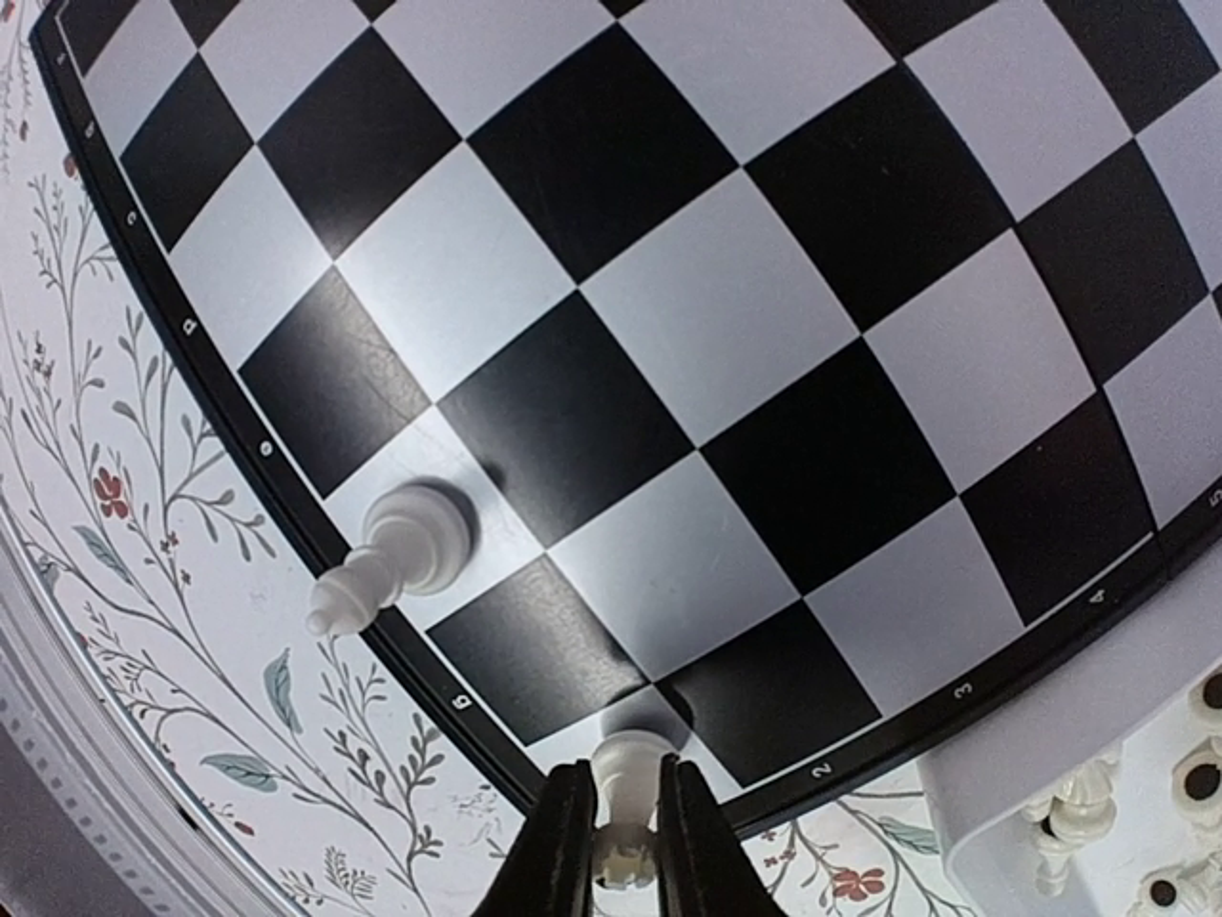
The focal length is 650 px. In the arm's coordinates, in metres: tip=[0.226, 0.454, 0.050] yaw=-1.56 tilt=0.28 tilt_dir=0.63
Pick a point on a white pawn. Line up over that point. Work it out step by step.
White pawn: pixel (413, 553)
Going straight down, the gripper lands at: (641, 709)
Gap right in the picture ~ -0.035 m
Gap up in the picture ~ 0.035 m
Picture right, in the arm's axes = (cos(yaw), sin(yaw)) = (cos(-1.56), sin(-1.56)) = (0.011, -1.000)
Picture up, in the arm's axes = (-sin(yaw), cos(yaw)) = (1.000, 0.011)
Move = gap right * picture right + gap up * picture up = -0.035 * (0.011, -1.000) + 0.035 * (1.000, 0.011) = (0.035, 0.035) m
Goal = tip + move = (0.226, 0.454) + (0.035, 0.035) = (0.261, 0.489) m
Distance to move = sqrt(0.035**2 + 0.035**2) = 0.049 m
Already lined up (within 0.02 m)? 0.049 >= 0.02, so no
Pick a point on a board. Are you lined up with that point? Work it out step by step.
Board: pixel (795, 323)
Going straight down, the gripper lands at: (641, 709)
Gap right in the picture ~ 0.025 m
Gap up in the picture ~ 0.070 m
Picture right, in the arm's axes = (cos(yaw), sin(yaw)) = (cos(-1.56), sin(-1.56)) = (0.011, -1.000)
Picture up, in the arm's axes = (-sin(yaw), cos(yaw)) = (1.000, 0.011)
Move = gap right * picture right + gap up * picture up = 0.025 * (0.011, -1.000) + 0.070 * (1.000, 0.011) = (0.070, -0.024) m
Goal = tip + move = (0.226, 0.454) + (0.070, -0.024) = (0.296, 0.430) m
Distance to move = sqrt(0.070**2 + (-0.024)**2) = 0.074 m
Lined up (within 0.02 m)? 0.074 >= 0.02, so no
